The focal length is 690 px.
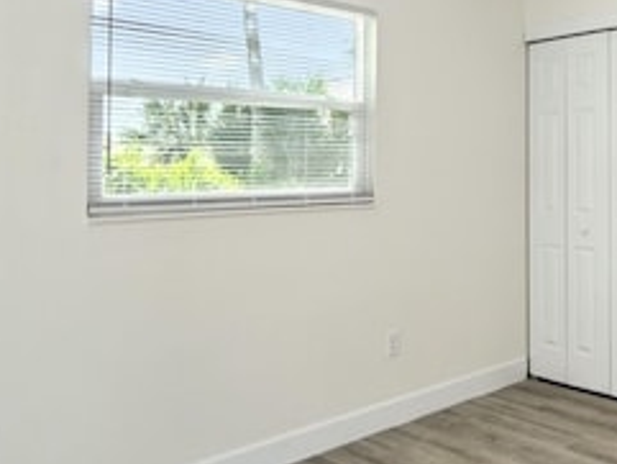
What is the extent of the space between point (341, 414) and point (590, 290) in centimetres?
155

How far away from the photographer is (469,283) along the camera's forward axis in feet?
12.8

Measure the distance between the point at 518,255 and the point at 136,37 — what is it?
8.17 feet

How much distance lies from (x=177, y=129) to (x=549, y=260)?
2.31 m

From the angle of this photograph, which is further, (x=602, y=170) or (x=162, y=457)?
(x=602, y=170)

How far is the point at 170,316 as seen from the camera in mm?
2984

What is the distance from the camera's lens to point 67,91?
2706 millimetres

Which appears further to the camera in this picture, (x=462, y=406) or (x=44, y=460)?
(x=462, y=406)

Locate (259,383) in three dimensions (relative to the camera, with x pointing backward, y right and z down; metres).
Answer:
(-3.22, -0.16, 0.63)

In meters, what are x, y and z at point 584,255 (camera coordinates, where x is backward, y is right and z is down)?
(-3.81, 1.62, 0.14)

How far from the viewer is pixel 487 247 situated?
3965 millimetres

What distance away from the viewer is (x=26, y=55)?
2.62m

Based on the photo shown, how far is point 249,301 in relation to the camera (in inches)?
125

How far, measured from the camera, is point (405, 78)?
352 centimetres

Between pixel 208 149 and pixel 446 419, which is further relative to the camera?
pixel 446 419

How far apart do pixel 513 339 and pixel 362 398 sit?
115 cm

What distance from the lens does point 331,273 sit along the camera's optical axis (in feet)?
11.1

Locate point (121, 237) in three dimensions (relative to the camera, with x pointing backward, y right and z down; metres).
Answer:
(-2.86, -0.65, 0.00)

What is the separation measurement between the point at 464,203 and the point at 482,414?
3.71 feet

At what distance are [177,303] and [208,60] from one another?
1001 mm

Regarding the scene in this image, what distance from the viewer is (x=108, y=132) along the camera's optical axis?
2.83 metres
